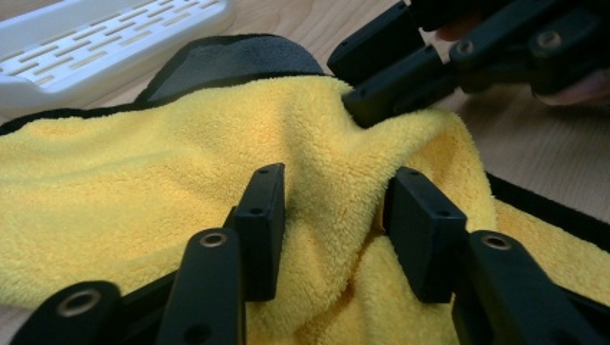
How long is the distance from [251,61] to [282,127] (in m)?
0.090

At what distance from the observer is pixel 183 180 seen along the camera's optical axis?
0.113m

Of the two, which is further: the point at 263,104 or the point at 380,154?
the point at 263,104

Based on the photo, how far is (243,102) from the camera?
135 millimetres

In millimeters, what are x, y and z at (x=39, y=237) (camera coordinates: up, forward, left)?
(-21, 97, 83)

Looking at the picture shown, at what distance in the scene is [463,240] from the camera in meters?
0.070

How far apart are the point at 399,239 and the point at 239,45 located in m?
0.158

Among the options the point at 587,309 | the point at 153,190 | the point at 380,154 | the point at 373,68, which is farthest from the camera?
the point at 373,68

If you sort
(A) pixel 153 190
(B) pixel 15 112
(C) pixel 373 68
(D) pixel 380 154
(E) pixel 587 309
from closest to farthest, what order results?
(E) pixel 587 309 → (D) pixel 380 154 → (A) pixel 153 190 → (C) pixel 373 68 → (B) pixel 15 112

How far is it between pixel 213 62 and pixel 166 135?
72 millimetres

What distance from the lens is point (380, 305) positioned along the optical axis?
79 mm

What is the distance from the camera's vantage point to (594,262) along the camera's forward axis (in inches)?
4.03

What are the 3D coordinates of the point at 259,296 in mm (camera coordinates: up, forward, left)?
(-30, 75, 11)

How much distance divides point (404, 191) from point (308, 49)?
0.159 meters

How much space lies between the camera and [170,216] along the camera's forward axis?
0.104 m

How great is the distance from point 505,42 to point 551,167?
0.087 metres

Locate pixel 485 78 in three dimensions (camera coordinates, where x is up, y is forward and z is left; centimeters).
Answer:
(3.2, 10.7, -6.3)

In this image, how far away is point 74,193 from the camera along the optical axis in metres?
0.111

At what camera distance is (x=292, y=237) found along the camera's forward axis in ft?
0.300

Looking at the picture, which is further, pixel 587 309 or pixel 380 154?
pixel 380 154

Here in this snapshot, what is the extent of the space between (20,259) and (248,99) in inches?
3.69

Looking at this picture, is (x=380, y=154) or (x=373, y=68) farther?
(x=373, y=68)

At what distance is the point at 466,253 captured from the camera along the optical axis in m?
0.068
